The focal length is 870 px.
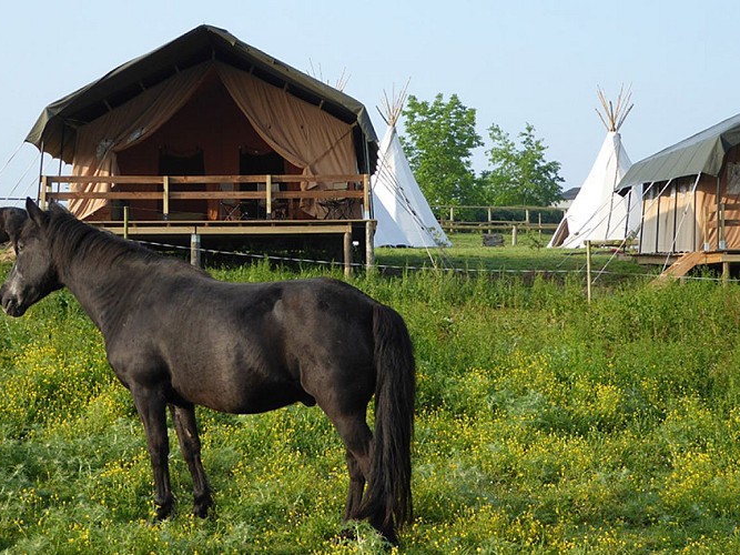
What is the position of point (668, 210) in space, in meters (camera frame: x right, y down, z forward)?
(7.40, -1.66, 21.62)

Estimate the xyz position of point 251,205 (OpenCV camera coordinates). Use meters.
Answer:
(-2.68, -1.62, 19.64)

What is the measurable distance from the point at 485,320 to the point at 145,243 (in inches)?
302

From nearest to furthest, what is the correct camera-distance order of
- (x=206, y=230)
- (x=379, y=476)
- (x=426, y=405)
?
(x=379, y=476), (x=426, y=405), (x=206, y=230)

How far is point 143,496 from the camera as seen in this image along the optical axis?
6.31 m

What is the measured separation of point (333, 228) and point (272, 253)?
1.93m

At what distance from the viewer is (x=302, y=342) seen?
5217 millimetres

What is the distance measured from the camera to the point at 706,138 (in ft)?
60.8

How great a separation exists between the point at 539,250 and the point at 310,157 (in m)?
11.8

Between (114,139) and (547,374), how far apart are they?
11702mm

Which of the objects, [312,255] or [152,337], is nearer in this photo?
[152,337]

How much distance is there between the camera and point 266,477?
22.0 ft

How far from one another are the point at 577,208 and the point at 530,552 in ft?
94.9

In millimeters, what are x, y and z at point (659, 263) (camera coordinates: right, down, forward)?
(6764, -324, 20363)

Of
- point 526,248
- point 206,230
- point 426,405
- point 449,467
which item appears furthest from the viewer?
point 526,248

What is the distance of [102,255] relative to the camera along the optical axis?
6.22 metres

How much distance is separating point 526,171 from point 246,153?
42487 mm

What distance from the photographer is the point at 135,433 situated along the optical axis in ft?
25.9

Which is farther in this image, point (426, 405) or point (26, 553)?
point (426, 405)

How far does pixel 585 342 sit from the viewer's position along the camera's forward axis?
11233 mm

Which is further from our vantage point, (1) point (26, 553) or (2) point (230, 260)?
(2) point (230, 260)

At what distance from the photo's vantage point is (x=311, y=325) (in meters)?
5.21

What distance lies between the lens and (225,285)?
5.75 metres
